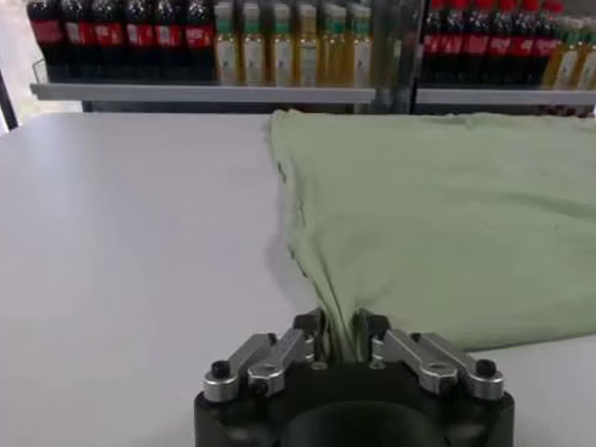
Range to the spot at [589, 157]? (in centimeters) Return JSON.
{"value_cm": 42.4}
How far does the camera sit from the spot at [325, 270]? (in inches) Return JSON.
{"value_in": 10.8}
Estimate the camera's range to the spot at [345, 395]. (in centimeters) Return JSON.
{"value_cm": 14.7}
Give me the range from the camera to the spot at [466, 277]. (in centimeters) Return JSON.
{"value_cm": 26.7}
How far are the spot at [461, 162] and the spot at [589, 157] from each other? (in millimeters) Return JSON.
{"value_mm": 156}
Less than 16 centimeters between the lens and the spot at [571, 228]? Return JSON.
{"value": false}
